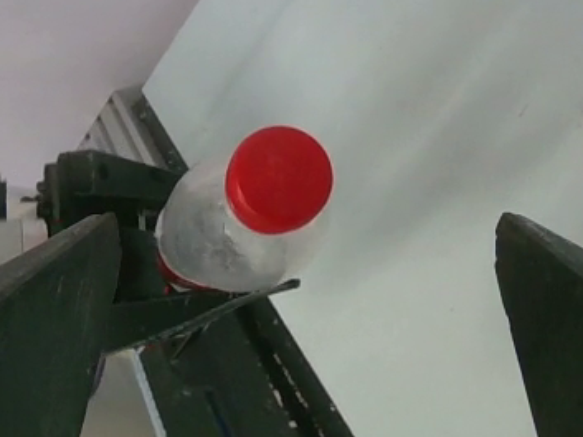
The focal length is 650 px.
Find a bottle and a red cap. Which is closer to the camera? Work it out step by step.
Bottle: pixel (240, 248), depth ≈ 26.8 cm
Red cap: pixel (279, 170), depth ≈ 19.3 cm
Compare the depths: 19.3 < 26.8
Closer: red cap
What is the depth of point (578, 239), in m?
0.371
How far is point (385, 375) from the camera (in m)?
0.429
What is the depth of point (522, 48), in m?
0.443
